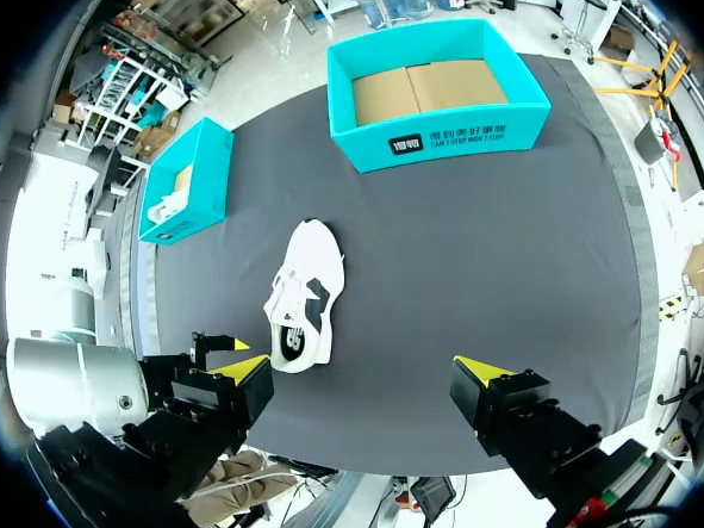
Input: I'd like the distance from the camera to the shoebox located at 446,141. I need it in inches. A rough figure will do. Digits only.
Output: 15
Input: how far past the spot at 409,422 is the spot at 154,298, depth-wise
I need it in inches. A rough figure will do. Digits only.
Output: 15
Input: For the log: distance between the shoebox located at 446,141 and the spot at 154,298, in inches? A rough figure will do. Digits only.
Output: 44
